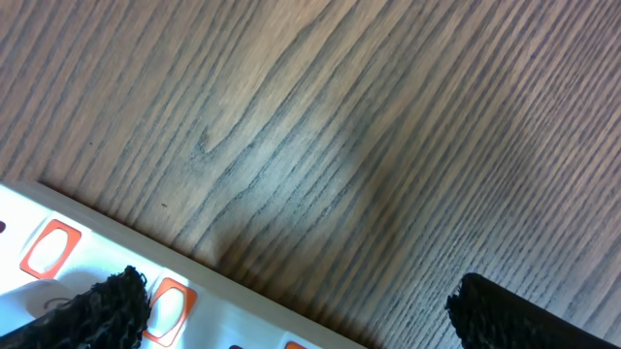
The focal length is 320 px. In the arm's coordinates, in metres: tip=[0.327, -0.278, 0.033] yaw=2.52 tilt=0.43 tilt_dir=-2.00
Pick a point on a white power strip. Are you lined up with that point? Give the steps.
White power strip: at (65, 245)
Where the gripper would land: (316, 253)
Error right in the picture: about -0.099 m
Error up in the picture: about 0.006 m
Picture right, in the arm's axes = (cos(yaw), sin(yaw)) = (cos(2.52), sin(2.52)) = (-0.813, 0.582)
Picture up, in the arm's axes = (-sin(yaw), cos(yaw)) = (-0.582, -0.813)
Move = error right * picture right + error up * picture up = -0.099 * (-0.813, 0.582) + 0.006 * (-0.582, -0.813) = (0.077, -0.062) m
New position = tip + move = (0.327, -0.278) + (0.077, -0.062) = (0.404, -0.340) m
Length of the move = sqrt(0.077^2 + (-0.062)^2) = 0.099 m
Lined up (within 0.02 m)? 0.099 >= 0.02, so no
